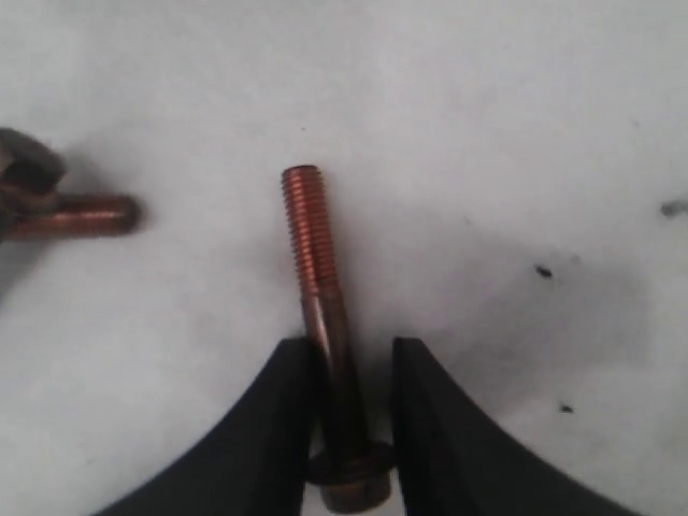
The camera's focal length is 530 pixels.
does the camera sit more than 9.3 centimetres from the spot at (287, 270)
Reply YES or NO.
YES.
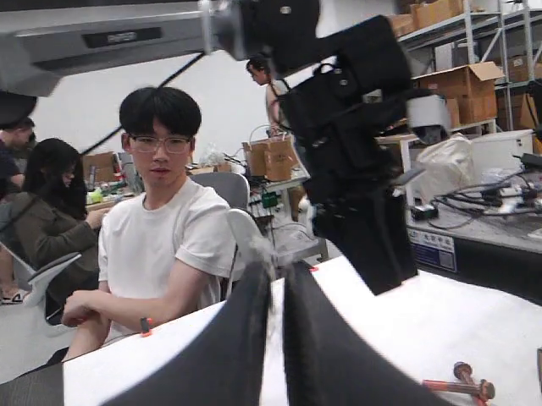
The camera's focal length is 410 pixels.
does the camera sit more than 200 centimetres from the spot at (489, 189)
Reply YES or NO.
NO.
